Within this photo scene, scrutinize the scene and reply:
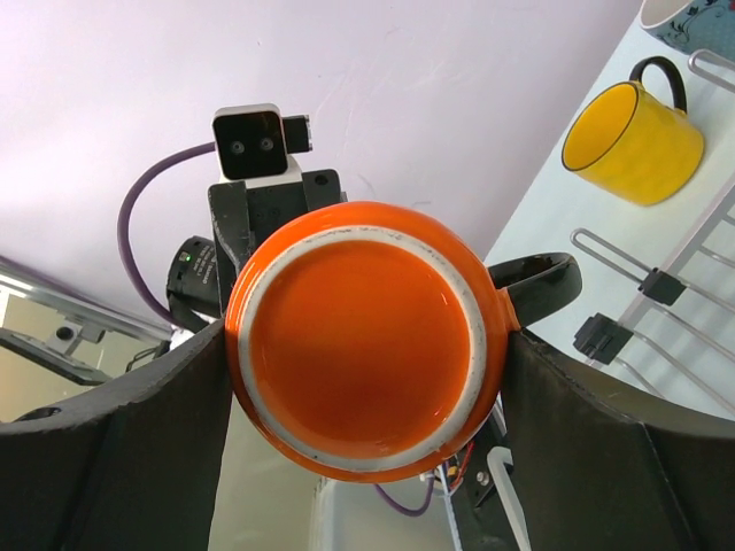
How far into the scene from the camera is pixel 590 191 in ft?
1.726

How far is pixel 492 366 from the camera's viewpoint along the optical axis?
0.121 meters

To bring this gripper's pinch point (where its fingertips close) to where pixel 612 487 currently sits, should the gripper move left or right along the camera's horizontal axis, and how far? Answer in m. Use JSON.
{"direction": "right", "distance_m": 0.040}

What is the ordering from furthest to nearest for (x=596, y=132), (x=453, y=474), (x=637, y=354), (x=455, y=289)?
(x=453, y=474)
(x=596, y=132)
(x=637, y=354)
(x=455, y=289)

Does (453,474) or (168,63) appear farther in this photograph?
(168,63)

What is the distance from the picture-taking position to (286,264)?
11.9 centimetres

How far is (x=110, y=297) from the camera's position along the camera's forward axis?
0.795 m

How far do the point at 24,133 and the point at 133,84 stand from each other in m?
0.190

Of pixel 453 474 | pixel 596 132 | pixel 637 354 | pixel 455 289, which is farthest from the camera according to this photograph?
pixel 453 474

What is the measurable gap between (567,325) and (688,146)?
0.196 m

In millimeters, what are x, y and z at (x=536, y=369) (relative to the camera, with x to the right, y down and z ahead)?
(39, 22, 106)

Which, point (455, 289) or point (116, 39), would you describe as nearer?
point (455, 289)

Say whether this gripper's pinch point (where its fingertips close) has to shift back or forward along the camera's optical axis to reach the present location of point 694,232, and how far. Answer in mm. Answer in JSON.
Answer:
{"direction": "forward", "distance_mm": 139}

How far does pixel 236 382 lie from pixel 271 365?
1.1 cm

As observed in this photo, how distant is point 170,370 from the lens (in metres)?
0.100

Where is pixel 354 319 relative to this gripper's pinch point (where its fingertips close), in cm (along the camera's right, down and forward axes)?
(-0.4, -0.5, -2.5)

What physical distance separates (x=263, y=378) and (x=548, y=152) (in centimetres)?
71.9

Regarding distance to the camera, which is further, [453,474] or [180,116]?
[180,116]

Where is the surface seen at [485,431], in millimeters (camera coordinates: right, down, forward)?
(126, 171, 502)

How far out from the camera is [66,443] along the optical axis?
0.063 meters

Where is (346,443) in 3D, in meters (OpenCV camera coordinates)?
(-0.007, 0.047, 0.126)

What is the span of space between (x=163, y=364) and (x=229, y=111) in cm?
21.3

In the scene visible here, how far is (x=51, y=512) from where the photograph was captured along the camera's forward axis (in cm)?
6.3

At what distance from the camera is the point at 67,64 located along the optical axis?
2.103 feet

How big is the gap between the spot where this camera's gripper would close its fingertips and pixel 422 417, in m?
0.036

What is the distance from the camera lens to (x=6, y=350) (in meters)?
0.708

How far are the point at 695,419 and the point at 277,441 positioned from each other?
0.315 feet
